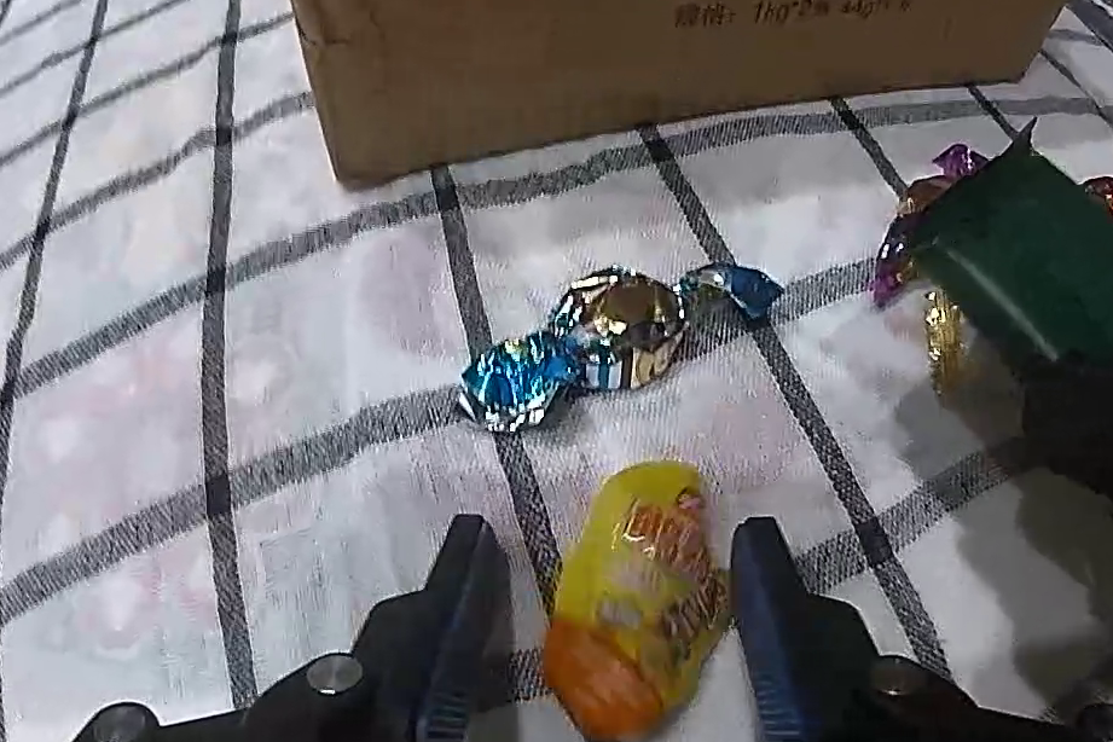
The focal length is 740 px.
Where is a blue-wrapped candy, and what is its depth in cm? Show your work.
Location: (618, 326)
Edge pixels: (460, 391), (760, 271)
Size in pixels = sqrt((760 - 460)**2 + (391 - 271)**2) = 323 px
Physical size ~ 6.3 cm
Distance from the camera = focal length * physical size / size in pixels = 740 * 6.3 / 323 = 14.4 cm
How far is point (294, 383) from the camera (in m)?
0.14
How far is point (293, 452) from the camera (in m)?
0.13
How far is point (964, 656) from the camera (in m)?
0.12
